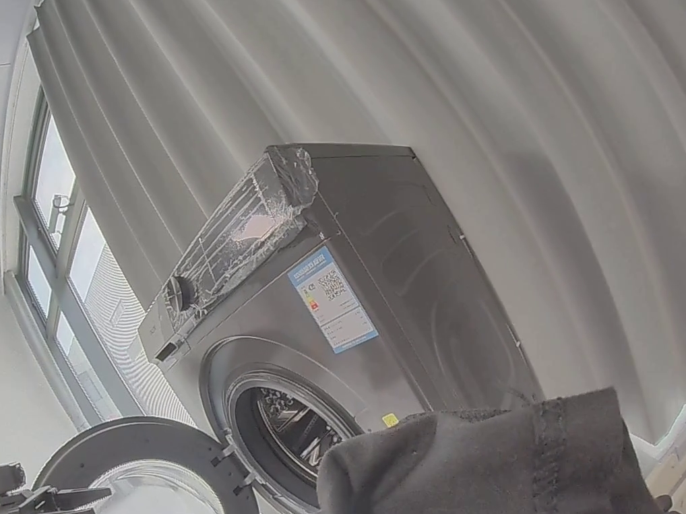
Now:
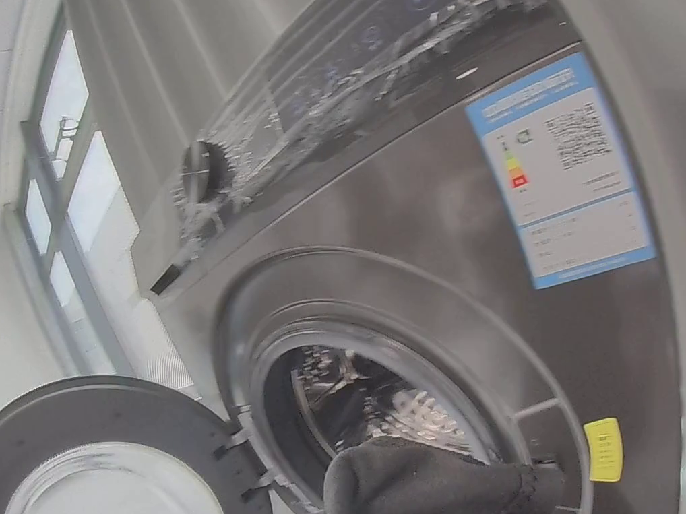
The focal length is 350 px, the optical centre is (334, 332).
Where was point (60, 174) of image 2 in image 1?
[57, 245]
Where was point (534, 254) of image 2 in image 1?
[329, 338]
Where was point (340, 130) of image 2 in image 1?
[240, 282]
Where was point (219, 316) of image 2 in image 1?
[202, 373]
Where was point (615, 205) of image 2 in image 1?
[354, 314]
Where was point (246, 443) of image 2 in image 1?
[232, 454]
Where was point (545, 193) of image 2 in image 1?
[326, 310]
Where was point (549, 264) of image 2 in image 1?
[336, 342]
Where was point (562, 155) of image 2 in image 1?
[327, 293]
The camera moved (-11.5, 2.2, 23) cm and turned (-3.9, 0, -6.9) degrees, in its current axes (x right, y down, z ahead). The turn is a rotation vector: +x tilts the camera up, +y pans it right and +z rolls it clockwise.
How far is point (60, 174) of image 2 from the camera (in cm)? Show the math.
Same point in image 1: (57, 245)
Lens distortion: too large to triangulate
Depth by eye ≈ 195.8 cm
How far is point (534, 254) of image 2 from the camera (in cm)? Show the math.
Same point in image 1: (329, 338)
Lens distortion: too large to triangulate
Depth by eye ≈ 17.6 cm
